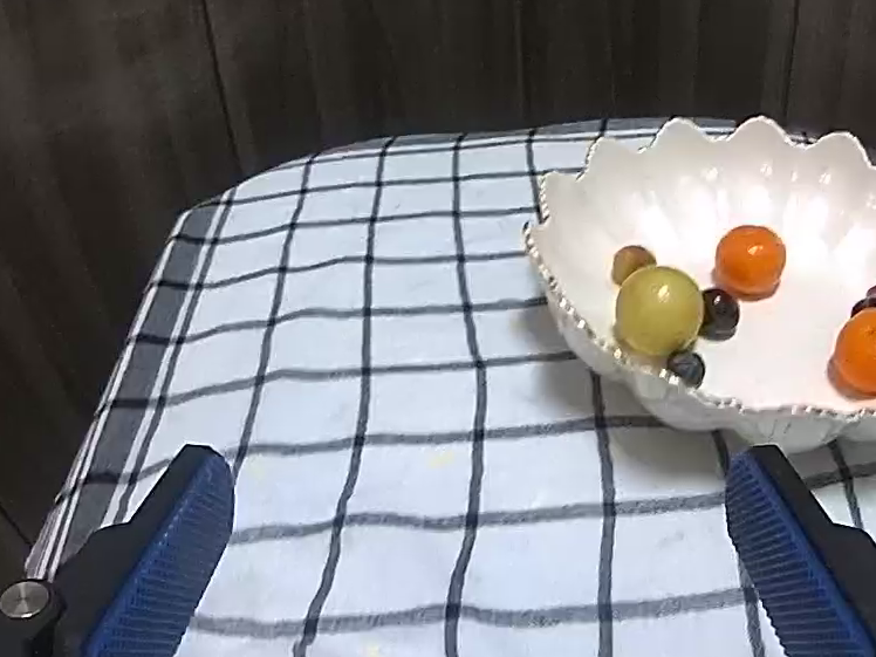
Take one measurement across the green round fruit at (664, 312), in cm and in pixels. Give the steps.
Real size ≈ 4.6 cm
Opposite edges: (616, 312), (703, 312)
Apparent size = 703 - 616 = 87 px
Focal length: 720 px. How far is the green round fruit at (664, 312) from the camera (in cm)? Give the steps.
Depth = focal length · real size / apparent size = 720 · 4.6 / 87 = 38.1 cm
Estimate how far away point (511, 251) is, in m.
0.485
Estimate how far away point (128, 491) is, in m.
0.321
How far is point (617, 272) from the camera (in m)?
0.430
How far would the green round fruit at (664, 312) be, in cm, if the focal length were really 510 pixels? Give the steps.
Depth = focal length · real size / apparent size = 510 · 4.6 / 87 = 27.0 cm
